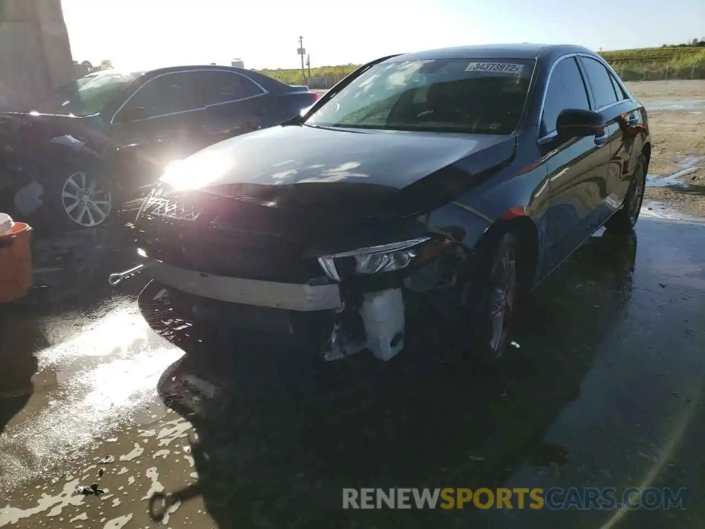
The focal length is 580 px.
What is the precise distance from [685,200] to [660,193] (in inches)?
18.7

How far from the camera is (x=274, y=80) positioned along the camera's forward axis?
7.16 metres

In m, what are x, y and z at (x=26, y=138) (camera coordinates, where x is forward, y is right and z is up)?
(5.33, -3.02, 1.17)

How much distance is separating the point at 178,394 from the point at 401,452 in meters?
1.18

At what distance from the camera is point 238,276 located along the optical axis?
247 cm

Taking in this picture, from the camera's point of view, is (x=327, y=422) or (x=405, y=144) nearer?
(x=327, y=422)

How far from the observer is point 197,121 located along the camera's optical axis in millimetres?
6348

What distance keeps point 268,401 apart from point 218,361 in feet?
1.65

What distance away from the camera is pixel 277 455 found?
2.42 metres

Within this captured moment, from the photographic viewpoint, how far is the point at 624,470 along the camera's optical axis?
234 cm

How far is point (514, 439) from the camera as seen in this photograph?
2.52 metres

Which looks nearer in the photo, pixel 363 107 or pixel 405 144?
pixel 405 144

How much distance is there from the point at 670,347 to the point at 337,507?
7.53 feet

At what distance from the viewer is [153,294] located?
2.95 meters

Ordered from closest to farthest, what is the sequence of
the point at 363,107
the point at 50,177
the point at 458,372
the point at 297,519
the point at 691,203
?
the point at 297,519, the point at 458,372, the point at 363,107, the point at 50,177, the point at 691,203

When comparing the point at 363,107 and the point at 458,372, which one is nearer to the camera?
the point at 458,372

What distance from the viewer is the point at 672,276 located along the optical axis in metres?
4.46

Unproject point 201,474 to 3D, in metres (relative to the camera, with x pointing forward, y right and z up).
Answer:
(2.32, -0.61, -0.85)

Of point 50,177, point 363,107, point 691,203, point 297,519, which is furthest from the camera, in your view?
point 691,203

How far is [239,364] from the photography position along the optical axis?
307 centimetres

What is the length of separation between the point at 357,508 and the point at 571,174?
246 centimetres

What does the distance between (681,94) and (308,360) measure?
26721 millimetres

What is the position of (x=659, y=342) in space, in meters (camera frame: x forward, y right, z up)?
(3.42, 1.83, -0.46)
